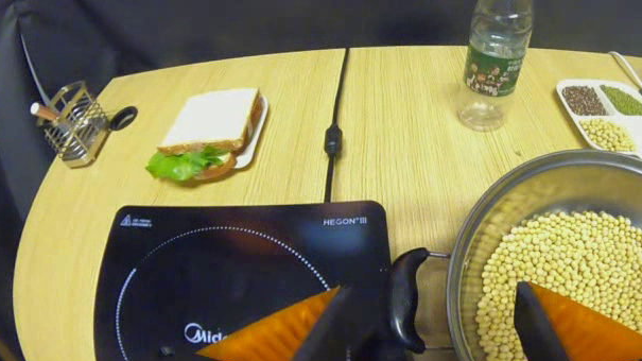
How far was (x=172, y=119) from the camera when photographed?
0.459 m

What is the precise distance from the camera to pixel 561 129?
348 mm

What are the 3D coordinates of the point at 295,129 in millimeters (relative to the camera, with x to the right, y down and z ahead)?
(-33, -71, 413)

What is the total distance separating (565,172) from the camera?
0.230 metres

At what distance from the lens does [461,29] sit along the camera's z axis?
0.484 meters

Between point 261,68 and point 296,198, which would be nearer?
point 296,198

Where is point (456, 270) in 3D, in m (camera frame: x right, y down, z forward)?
(0.081, 0.066, 0.192)

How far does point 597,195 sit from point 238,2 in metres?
0.592

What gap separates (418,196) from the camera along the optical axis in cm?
32.3

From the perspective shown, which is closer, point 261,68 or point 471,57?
point 471,57

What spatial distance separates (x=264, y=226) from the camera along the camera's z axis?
281 mm

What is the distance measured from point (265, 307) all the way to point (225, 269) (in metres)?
0.049

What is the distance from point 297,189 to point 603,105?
0.450 metres

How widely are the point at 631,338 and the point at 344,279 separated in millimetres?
195

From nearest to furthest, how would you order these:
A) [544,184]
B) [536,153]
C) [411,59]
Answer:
[544,184] → [536,153] → [411,59]

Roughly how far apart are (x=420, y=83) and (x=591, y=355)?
1.476 feet

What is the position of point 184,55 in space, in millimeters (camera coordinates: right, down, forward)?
(-290, -259, 589)

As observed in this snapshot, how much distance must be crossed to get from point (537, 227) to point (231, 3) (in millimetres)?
567

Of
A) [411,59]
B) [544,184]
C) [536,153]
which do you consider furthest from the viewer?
[411,59]

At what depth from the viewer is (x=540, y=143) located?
1.114 ft

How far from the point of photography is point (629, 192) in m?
0.219

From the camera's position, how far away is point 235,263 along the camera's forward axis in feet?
0.860

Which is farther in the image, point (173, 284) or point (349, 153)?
point (349, 153)
